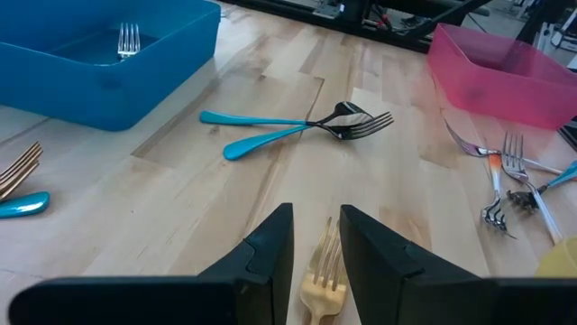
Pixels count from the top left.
If the robot turns its camera a little to the left, does the blue bin at (67, 81) move toward the middle of the view?
yes

Plotting raw top-origin pixel (x, y) centers on a standard y-up chart, which point sits nearer the chart's top, the teal fork handle at (239, 148) or the gold fork at (325, 281)?
the gold fork

Are both of these false from the camera's view: 'the teal fork handle at (239, 148) is left of the gripper' and 'the gripper is right of the teal fork handle at (239, 148)'?
no

